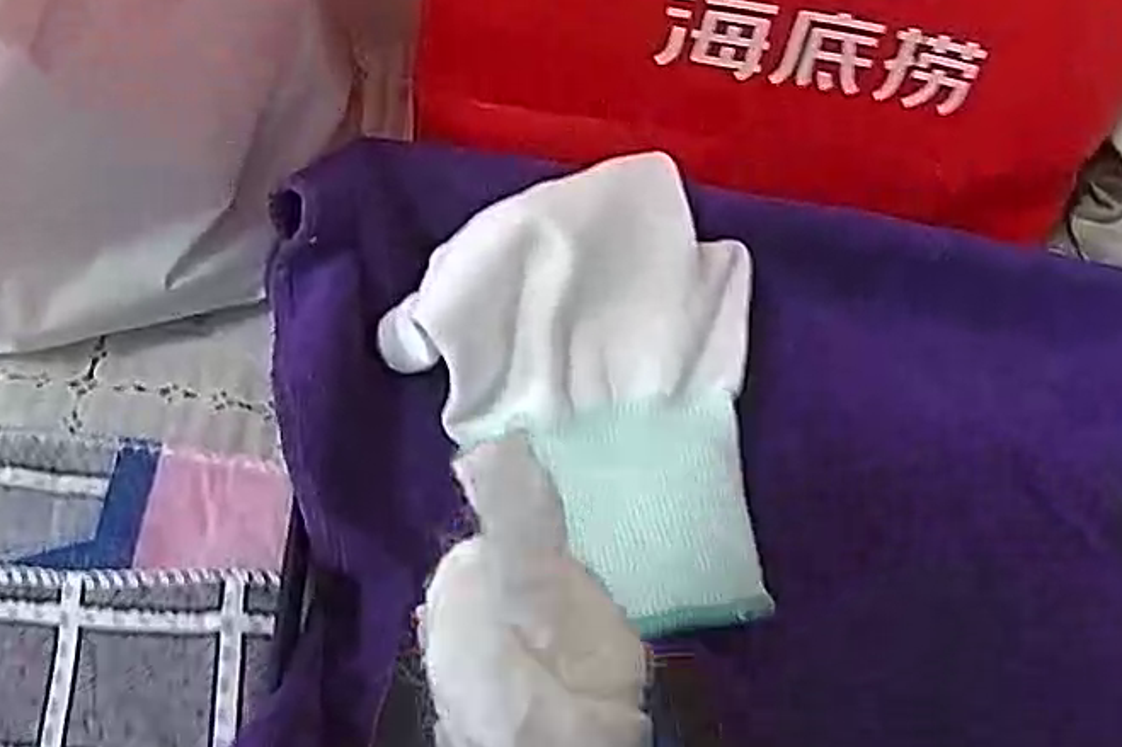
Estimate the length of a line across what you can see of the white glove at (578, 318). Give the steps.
Actual span ≈ 10.1 cm
Edges: (486, 211), (748, 516)
Apparent span = √((748 - 486)² + (516 - 211)²) = 402 px
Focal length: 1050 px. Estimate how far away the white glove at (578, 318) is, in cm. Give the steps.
Distance from the camera = focal length × actual span / apparent span = 1050 × 10.1 / 402 = 26.4 cm
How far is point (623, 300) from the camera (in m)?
0.258
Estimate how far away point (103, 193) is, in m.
0.232
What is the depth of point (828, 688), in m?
0.259
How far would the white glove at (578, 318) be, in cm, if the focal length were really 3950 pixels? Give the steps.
Distance from the camera = focal length × actual span / apparent span = 3950 × 10.1 / 402 = 99.2 cm
